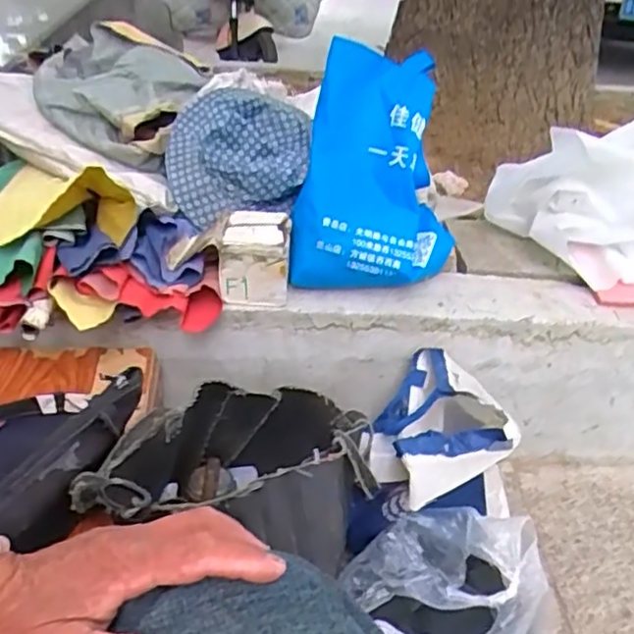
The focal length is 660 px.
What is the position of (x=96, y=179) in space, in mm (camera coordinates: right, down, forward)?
(-357, -224, 1067)

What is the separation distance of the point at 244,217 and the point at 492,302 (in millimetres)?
394

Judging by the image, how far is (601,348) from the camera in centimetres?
97.3

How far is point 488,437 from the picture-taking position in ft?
2.55

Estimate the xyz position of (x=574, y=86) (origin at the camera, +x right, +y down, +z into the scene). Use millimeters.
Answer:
(606, -542, 1549)

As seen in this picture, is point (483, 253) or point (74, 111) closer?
point (483, 253)

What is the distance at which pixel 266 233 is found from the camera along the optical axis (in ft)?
3.19

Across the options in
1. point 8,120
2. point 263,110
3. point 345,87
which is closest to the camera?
point 345,87

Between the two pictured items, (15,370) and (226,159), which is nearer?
(15,370)

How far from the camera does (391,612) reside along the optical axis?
0.73 m

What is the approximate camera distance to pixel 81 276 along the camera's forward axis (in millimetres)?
928

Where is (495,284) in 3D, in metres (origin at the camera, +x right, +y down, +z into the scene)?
(0.288, -0.053, 1.062)

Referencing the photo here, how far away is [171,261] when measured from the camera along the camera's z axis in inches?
40.87

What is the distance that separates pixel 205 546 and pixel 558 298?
0.83m

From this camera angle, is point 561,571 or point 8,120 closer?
point 561,571

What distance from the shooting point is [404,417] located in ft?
3.08

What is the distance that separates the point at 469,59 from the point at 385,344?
883mm

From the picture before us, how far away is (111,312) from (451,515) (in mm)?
533

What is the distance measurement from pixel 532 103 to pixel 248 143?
0.80 metres

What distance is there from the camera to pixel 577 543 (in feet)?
3.10

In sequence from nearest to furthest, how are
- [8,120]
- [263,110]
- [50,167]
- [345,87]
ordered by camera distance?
[345,87] → [263,110] → [50,167] → [8,120]

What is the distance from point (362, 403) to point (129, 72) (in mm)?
940

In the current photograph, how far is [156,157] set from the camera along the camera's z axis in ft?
3.93
